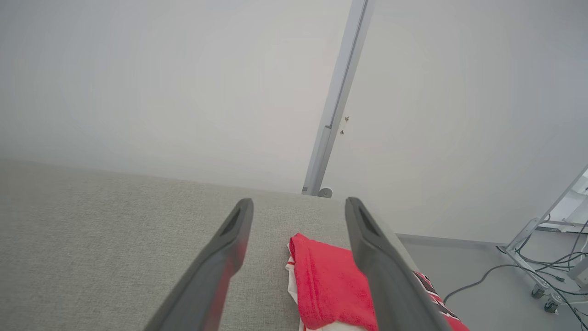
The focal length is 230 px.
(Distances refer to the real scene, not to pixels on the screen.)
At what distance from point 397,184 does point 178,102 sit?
0.665 meters

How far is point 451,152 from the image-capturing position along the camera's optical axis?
2.316ft

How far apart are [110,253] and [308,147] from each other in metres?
0.449

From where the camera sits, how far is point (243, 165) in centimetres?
58.1

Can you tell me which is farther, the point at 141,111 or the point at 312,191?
the point at 312,191

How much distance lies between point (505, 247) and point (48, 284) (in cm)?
143.6

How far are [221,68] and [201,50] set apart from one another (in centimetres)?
4.7

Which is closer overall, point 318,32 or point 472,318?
point 318,32

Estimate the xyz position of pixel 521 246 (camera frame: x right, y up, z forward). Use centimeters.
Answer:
(98.5, -36.0, 92.7)

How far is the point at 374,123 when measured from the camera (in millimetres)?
615

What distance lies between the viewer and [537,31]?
1.830ft

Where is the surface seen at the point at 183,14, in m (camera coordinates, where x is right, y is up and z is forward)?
(-0.201, 0.274, 0.408)

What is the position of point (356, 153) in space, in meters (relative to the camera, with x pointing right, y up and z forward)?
(0.183, 0.029, 0.652)

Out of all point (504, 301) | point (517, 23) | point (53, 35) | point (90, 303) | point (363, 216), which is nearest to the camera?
point (363, 216)

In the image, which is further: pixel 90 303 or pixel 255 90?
pixel 255 90

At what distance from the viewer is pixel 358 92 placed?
1.859ft

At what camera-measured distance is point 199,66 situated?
17.96 inches

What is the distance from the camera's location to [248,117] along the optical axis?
0.526 metres

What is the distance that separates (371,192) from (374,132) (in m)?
0.211

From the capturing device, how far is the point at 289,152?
1.932ft

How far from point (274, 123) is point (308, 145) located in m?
0.109

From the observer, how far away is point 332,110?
570 millimetres

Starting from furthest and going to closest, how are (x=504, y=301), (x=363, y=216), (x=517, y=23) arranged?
1. (x=504, y=301)
2. (x=517, y=23)
3. (x=363, y=216)
